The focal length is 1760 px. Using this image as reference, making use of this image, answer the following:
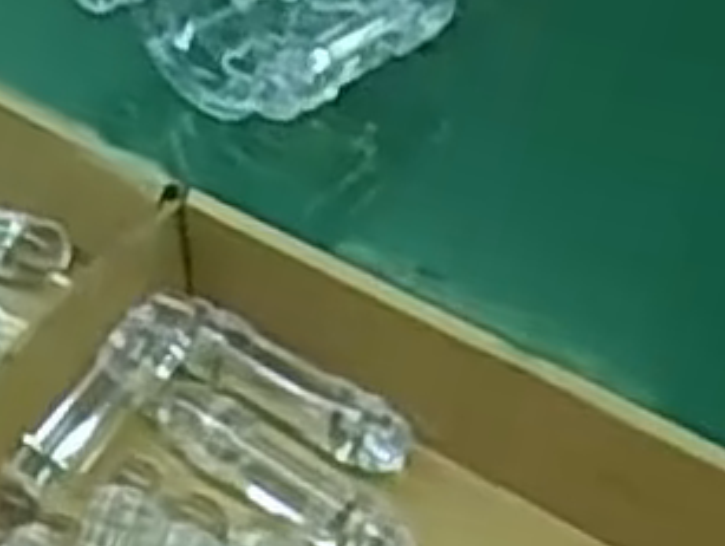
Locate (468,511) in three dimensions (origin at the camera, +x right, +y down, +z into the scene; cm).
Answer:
(3.2, 7.2, 53.4)

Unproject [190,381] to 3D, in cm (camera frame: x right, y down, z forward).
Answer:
(-5.6, 3.5, 56.9)

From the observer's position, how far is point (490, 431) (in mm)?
567

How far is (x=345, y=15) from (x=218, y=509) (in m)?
0.229

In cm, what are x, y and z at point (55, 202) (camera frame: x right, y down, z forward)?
(-10.9, -2.5, 62.1)

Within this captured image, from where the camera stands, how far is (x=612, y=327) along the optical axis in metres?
1.183

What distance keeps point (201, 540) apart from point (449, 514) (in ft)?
0.247

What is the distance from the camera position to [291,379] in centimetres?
58.4

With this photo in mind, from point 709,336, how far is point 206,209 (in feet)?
2.051

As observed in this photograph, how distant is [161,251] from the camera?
58.0cm

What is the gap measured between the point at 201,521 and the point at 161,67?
24.6 cm

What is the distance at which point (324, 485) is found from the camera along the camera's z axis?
1.760 ft

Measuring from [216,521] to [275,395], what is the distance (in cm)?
5.8

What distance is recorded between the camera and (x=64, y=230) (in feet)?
1.998

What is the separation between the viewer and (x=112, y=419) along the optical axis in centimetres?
55.9

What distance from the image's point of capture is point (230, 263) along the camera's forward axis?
0.585 m

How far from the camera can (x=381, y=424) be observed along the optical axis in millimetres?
551
